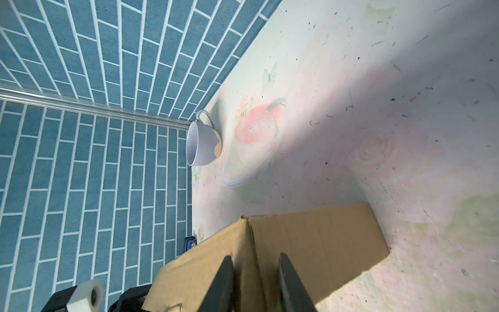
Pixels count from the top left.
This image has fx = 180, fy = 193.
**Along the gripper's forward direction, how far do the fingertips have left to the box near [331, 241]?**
28 mm

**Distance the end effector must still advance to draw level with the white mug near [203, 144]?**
372 mm

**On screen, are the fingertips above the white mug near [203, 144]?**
No

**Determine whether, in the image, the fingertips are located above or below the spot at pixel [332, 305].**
Above

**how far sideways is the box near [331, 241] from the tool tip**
Right: 57 mm

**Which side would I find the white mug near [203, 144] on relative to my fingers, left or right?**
Left

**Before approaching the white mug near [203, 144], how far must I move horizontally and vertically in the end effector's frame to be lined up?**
Left: 132 mm, down: 83 mm

